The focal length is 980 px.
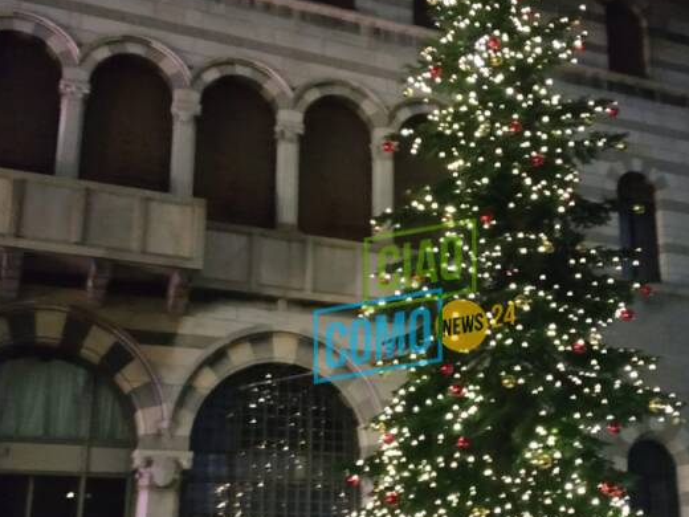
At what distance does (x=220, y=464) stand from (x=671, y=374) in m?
8.68

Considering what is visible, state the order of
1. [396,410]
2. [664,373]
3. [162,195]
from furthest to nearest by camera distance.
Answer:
[664,373] → [162,195] → [396,410]

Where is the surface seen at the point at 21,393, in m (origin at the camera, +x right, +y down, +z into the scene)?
(-4.74, 1.99, 14.84)

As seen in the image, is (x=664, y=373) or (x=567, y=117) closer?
(x=567, y=117)

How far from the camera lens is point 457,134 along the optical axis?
13610 mm

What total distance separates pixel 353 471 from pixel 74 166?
6668 millimetres

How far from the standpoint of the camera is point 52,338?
14.8 meters

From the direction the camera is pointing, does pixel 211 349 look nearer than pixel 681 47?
Yes

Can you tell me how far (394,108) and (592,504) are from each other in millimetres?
8953

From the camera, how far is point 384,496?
12052 millimetres

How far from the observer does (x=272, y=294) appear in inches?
631

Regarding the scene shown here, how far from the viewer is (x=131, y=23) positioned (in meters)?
16.7

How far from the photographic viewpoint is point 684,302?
1886cm

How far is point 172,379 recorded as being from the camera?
15.1 meters

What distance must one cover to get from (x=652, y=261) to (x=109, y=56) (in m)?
10.9

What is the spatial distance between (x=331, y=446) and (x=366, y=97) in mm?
6250

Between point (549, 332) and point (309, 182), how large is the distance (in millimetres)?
6685

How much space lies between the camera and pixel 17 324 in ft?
48.1

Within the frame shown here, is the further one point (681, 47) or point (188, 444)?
point (681, 47)

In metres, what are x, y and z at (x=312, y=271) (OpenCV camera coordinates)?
(-0.52, 0.21, 16.28)

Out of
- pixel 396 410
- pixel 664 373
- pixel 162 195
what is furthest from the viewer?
pixel 664 373

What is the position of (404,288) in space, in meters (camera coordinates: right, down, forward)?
(0.93, 0.46, 14.99)

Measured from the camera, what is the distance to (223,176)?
659 inches
